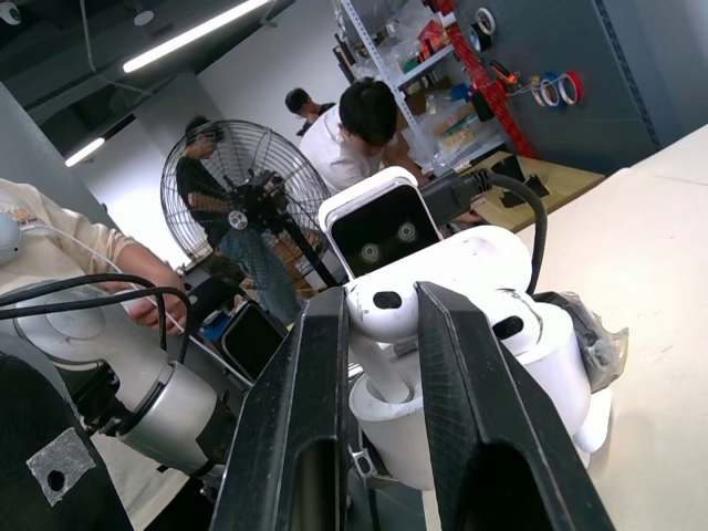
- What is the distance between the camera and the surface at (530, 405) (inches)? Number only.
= 2.4
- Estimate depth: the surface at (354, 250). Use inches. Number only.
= 7.4
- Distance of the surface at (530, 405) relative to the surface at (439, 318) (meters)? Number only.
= 0.023
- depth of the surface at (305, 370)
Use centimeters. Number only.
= 6.6
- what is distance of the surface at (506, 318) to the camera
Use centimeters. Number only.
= 11.5
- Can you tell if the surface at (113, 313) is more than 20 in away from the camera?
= no
